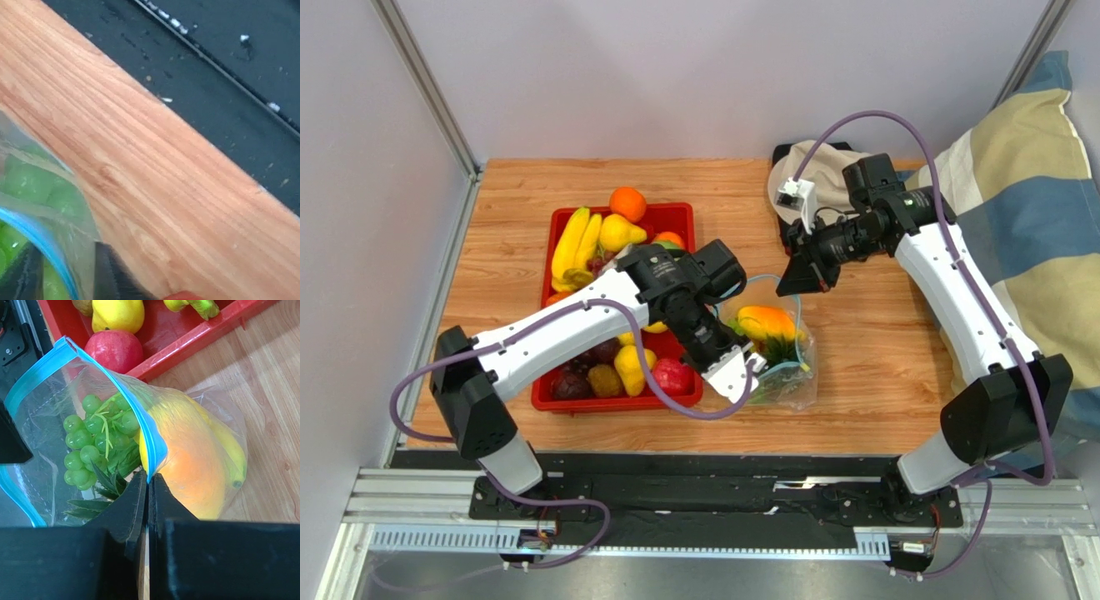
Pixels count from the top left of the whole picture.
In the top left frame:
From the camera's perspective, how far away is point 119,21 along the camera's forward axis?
13.44 inches

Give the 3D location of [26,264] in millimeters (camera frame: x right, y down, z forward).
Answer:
(-30, 28, 119)

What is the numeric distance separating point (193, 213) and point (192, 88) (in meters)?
0.08

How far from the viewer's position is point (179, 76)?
1.102 feet

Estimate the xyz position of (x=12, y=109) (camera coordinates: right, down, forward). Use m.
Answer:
(-0.093, -0.027, 0.333)

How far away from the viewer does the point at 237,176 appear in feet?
1.07

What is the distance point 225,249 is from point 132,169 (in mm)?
79

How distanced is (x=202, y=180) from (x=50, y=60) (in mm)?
125

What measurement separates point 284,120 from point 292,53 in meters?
0.04

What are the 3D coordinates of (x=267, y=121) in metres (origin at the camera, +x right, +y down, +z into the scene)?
(0.072, -0.017, 0.333)

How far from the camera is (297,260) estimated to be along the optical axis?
1.074ft

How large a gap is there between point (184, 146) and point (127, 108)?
0.04 meters

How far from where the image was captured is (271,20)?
319mm

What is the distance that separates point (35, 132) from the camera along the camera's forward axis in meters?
0.33

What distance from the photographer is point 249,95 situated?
1.091ft

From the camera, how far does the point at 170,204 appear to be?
330 mm

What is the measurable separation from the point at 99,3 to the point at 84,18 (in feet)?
0.05

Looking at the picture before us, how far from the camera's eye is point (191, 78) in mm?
335
